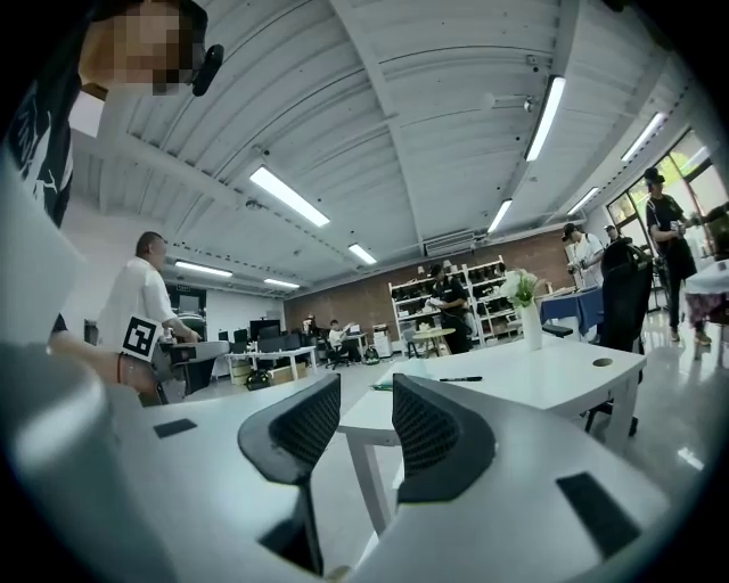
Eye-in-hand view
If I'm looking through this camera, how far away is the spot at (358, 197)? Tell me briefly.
The distance from the camera to the spot at (358, 197) is 2.47 meters.

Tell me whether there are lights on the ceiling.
Yes, several long bright lights are mounted on the ceiling.

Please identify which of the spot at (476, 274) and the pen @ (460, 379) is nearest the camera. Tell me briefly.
Of the spot at (476, 274) and the pen @ (460, 379), the camera is closer to the pen @ (460, 379).

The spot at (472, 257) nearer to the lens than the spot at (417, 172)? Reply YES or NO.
NO

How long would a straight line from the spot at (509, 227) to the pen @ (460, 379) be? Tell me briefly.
The vector from the spot at (509, 227) to the pen @ (460, 379) has a length of 5.50 meters.

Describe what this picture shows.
A wide-angle view from behind a gripper's two dark jaws shows a bright workshop-like room with white tables, shelves along the back and several people standing or working.

